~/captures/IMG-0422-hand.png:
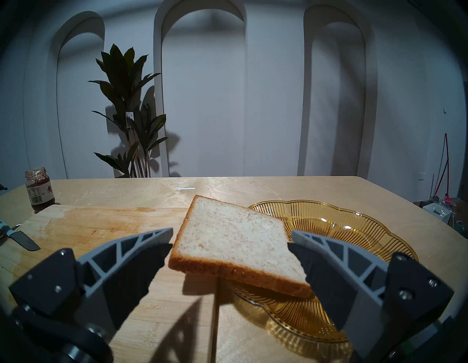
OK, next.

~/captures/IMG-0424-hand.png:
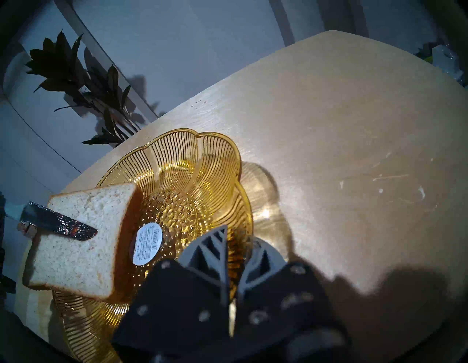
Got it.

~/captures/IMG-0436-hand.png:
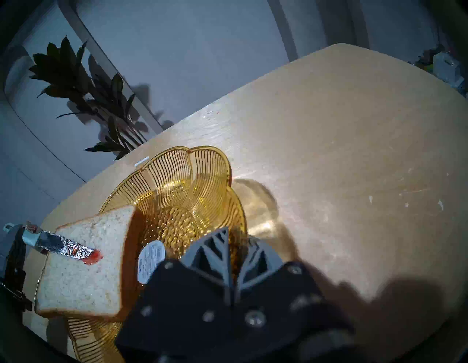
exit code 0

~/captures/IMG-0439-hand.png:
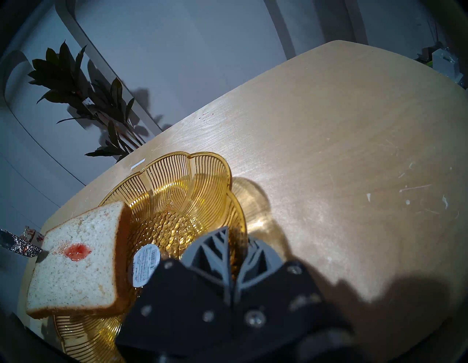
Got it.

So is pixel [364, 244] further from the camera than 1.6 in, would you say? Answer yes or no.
yes

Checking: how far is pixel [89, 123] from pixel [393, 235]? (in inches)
77.2 in

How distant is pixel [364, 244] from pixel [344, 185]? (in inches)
1.9 in

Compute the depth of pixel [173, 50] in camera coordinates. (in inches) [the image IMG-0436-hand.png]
52.1 in

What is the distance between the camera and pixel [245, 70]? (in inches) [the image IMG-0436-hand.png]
53.0 in

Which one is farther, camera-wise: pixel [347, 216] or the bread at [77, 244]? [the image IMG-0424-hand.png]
the bread at [77, 244]

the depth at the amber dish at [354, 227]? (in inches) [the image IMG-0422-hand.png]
9.1 in

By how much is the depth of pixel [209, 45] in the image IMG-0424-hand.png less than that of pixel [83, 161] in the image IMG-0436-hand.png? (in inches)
20.1 in

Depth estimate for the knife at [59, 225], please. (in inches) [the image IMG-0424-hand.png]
6.2 in

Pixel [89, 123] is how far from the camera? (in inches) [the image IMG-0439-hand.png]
55.1 in

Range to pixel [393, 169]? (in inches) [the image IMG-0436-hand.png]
5.1 in

